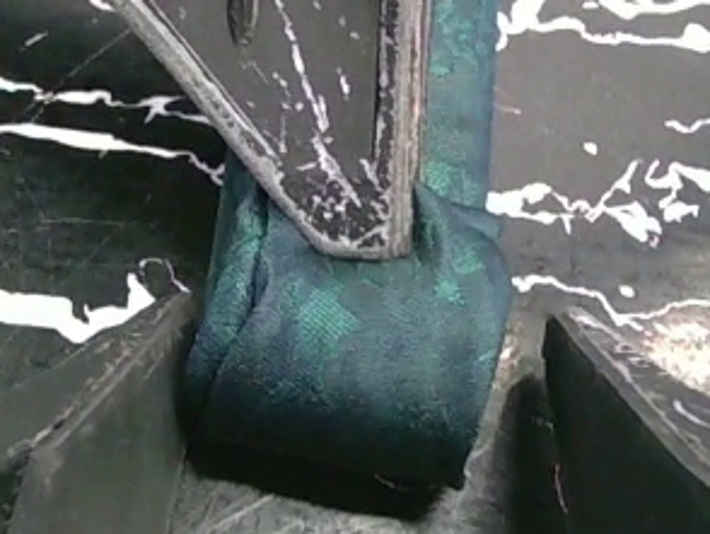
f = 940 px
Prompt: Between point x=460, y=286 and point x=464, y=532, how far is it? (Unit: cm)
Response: Close to 4.0 cm.

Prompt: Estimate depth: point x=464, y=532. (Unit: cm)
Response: Somewhere near 14.4 cm.

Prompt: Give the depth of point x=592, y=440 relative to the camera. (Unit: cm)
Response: Point x=592, y=440 sits about 12.1 cm away.

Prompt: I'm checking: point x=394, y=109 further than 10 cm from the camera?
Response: Yes

